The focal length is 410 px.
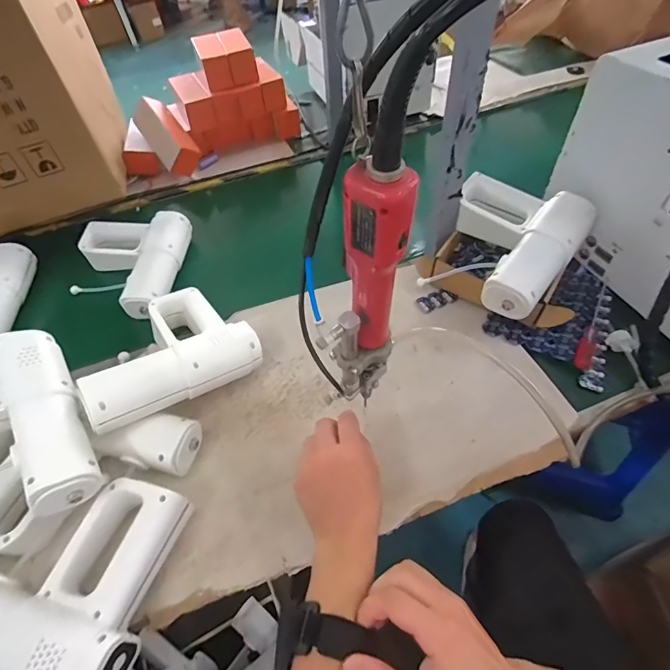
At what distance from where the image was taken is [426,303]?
62.3 centimetres

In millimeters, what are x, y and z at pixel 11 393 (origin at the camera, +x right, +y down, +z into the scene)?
(-338, 61, 426)

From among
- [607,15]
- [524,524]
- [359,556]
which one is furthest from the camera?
[607,15]

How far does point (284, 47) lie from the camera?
1.207 m

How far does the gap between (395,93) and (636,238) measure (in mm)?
519

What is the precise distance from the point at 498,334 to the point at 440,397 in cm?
13.2

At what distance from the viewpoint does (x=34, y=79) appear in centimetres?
62.4

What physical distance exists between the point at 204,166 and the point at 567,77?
944 millimetres

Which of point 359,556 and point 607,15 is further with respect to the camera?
point 607,15

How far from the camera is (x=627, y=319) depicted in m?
0.592

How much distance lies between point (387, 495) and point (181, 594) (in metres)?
0.237

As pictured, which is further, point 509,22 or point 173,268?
point 509,22

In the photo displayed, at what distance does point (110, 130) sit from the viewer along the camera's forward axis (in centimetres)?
83.0

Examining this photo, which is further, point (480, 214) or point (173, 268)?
point (173, 268)

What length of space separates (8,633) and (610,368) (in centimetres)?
70.8

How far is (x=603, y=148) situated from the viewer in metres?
0.542

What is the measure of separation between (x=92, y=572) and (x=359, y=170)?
1.528ft

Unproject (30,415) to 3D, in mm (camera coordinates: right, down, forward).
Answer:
(-310, 81, 416)

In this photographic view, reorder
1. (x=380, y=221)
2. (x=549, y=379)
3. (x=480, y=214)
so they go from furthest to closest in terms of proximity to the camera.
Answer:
1. (x=480, y=214)
2. (x=549, y=379)
3. (x=380, y=221)

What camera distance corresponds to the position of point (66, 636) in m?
0.361

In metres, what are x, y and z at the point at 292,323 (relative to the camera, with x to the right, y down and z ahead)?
(-0.065, -0.018, 0.625)

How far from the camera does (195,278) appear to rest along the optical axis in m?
0.794

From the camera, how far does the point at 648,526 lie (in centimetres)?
106.7
